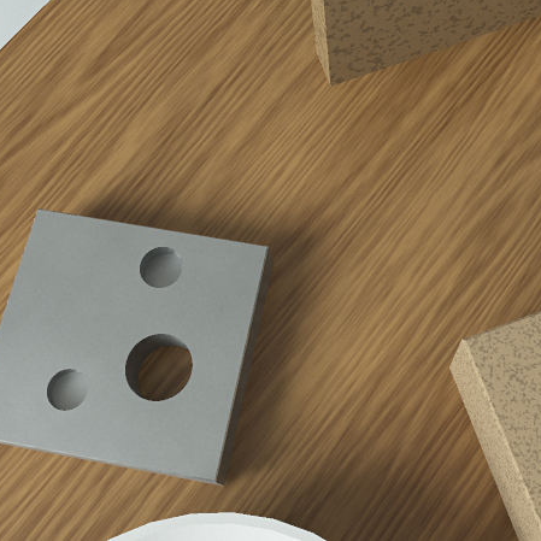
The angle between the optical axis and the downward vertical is 19°.
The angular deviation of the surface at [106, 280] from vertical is 90°.
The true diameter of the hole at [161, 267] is 0.015 m.
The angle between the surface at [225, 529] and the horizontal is 62°.
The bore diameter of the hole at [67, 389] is 0.014 m.
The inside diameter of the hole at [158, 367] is 0.022 m.
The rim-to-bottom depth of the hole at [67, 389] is 0.005 m.
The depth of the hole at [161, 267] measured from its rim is 0.008 m.
